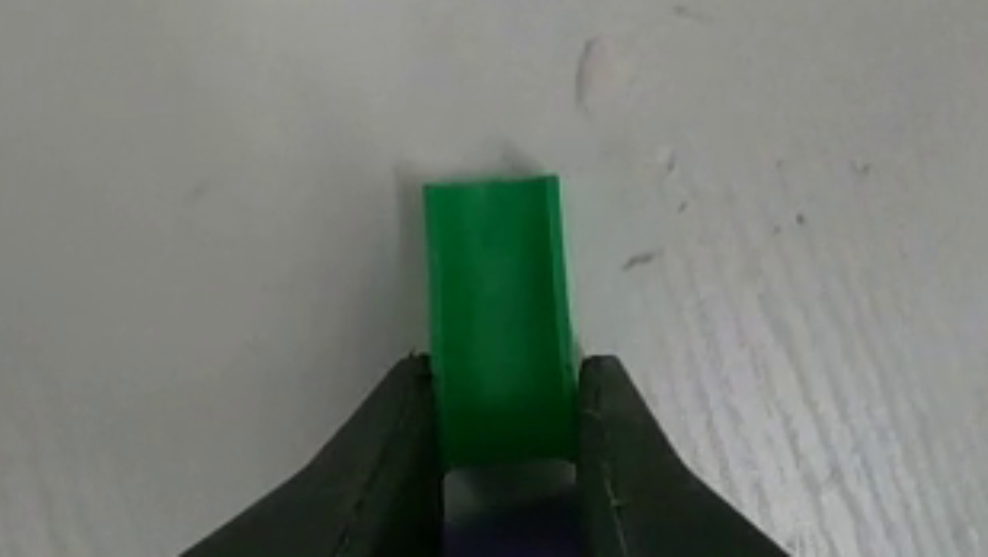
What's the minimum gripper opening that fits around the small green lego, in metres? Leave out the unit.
0.016
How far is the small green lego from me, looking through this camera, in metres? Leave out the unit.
0.142
